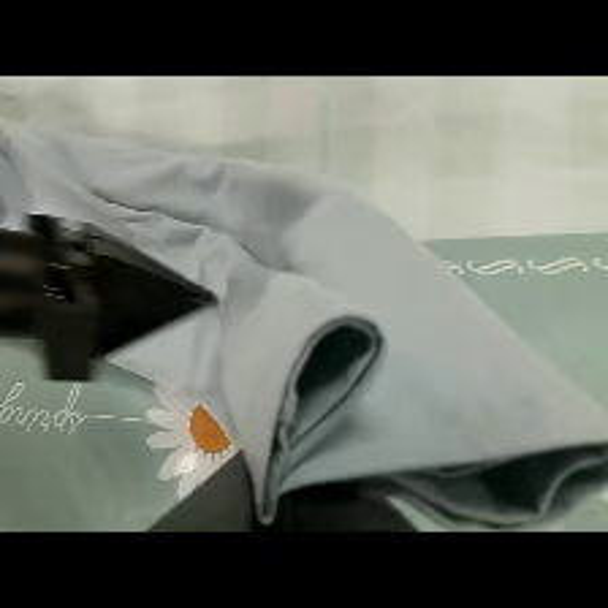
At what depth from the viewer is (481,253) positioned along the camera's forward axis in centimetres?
38.6

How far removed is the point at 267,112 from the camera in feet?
1.467

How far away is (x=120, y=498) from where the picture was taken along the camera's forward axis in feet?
1.589

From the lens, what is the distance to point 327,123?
42.8cm

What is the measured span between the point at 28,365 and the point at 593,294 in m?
0.432

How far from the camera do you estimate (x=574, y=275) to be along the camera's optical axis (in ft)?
1.192

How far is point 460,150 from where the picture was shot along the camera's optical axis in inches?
15.43

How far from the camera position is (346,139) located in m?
0.423

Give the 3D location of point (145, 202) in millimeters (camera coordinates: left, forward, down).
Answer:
(91, 478, -104)

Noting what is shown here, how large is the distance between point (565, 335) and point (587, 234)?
0.194 feet

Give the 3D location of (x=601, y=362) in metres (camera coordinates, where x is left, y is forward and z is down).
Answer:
(-0.193, 0.357, 0.014)

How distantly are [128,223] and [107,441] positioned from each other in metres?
0.172

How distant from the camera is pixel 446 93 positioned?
39.6 centimetres

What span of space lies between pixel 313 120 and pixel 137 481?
0.298 metres

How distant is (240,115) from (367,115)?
0.096 metres

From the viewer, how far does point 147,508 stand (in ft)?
1.553

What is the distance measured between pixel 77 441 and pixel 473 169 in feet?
1.178

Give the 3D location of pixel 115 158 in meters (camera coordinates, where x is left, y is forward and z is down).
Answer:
(0.117, 0.489, -0.141)
